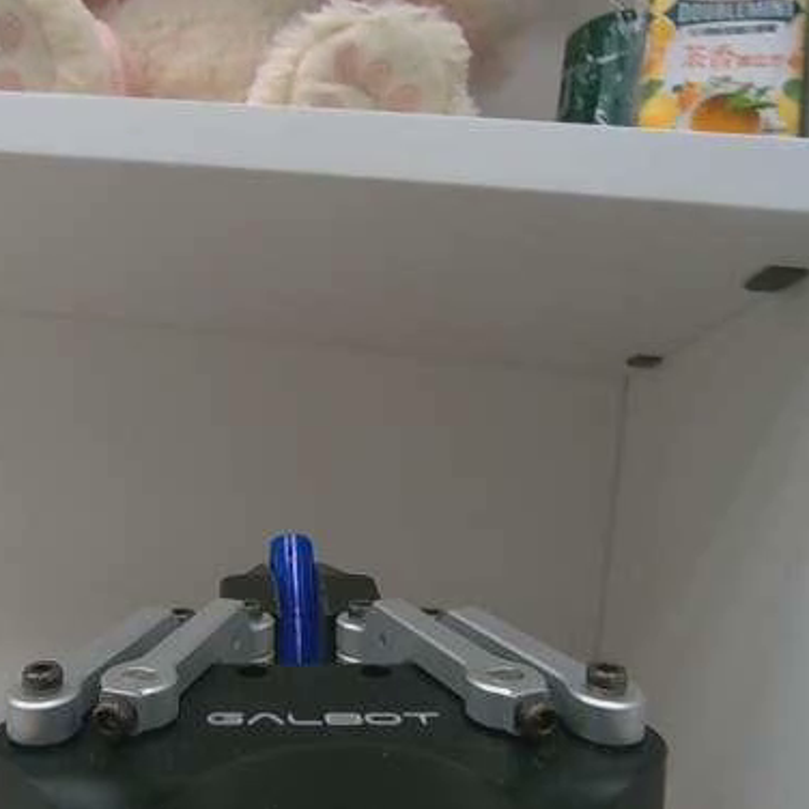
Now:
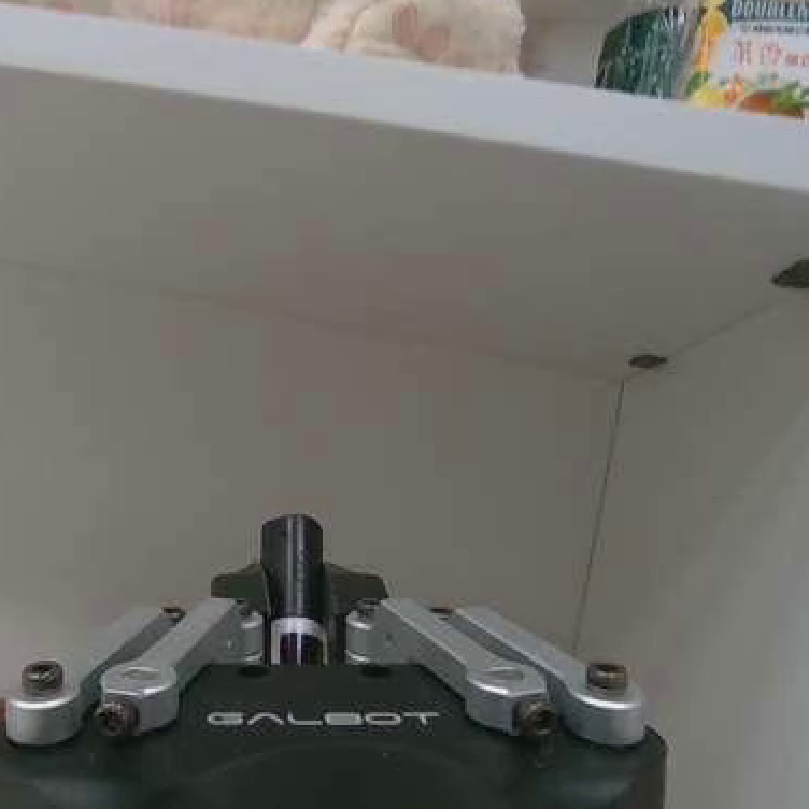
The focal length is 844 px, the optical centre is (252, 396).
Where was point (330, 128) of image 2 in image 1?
[271, 182]
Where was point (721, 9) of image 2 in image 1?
[669, 15]
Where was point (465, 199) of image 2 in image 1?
[421, 233]
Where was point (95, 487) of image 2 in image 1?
[107, 525]
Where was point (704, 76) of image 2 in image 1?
[657, 83]
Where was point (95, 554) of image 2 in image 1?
[113, 591]
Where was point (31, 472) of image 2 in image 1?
[44, 515]
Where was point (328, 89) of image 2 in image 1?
[264, 145]
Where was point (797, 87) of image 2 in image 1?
[751, 88]
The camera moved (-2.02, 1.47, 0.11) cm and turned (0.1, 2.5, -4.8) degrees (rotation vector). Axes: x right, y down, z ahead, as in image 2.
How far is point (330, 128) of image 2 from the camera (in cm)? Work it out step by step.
In image 1: (271, 182)
Lens distortion: small
Without the rotation = (271, 182) rotated by (-0.1, -2.5, 4.8) degrees = (252, 184)
Shift in x = 252 − 330 = -78 px
Pixels from centre = 252 − 252 = 0 px
Depth = (focal length × move right − pixels from centre × move ahead) / shift = (844 × (-2.02) − 0 × 0.11) / (-78) = (-1704.88 − 0) / (-78) = -1704.88 / (-78) = 21.9 cm
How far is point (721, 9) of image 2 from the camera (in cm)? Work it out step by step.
In image 1: (669, 15)
Lens distortion: small
Without the rotation = (669, 15) rotated by (-0.1, -2.5, 4.8) degrees = (653, 59)
Shift in x = 653 − 721 = -68 px
Pixels from centre = 653 − 252 = 401 px
Depth = (focal length × move right − pixels from centre × move ahead) / shift = (844 × (-2.02) − 401 × 0.11) / (-68) = (-1704.88 − 44.11) / (-68) = -1748.99 / (-68) = 25.7 cm
